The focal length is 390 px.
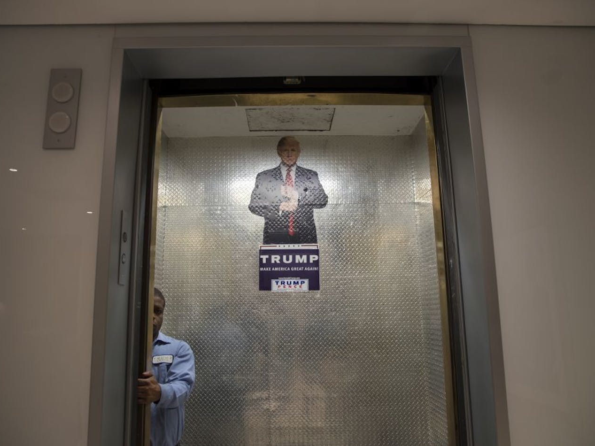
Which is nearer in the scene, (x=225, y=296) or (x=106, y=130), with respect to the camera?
(x=106, y=130)

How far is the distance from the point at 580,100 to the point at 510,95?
30cm

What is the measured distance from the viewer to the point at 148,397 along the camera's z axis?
1691mm

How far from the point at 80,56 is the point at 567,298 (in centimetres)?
215

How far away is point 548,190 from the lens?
1566 millimetres

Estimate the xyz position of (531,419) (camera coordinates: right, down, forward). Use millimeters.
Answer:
(834, 700, 1412)

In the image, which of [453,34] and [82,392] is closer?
[82,392]

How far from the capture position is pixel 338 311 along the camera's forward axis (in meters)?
1.91

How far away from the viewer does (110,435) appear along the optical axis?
141 cm

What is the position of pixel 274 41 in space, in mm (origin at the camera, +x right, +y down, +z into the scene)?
(-97, -748, 1616)

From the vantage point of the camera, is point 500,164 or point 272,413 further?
point 272,413

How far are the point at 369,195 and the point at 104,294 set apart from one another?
1281 mm

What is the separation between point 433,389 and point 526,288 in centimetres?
68

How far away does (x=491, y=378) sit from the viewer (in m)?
1.42

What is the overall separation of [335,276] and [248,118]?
0.93 m

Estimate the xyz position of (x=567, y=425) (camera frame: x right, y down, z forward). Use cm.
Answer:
(97, 73, 142)

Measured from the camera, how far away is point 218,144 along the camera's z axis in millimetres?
2065

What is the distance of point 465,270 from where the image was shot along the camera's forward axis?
1637mm

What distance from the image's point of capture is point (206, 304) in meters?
1.93

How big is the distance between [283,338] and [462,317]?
81cm

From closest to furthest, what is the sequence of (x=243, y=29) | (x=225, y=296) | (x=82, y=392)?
(x=82, y=392) < (x=243, y=29) < (x=225, y=296)

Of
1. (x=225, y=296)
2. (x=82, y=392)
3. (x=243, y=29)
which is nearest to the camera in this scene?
(x=82, y=392)

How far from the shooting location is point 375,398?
187cm
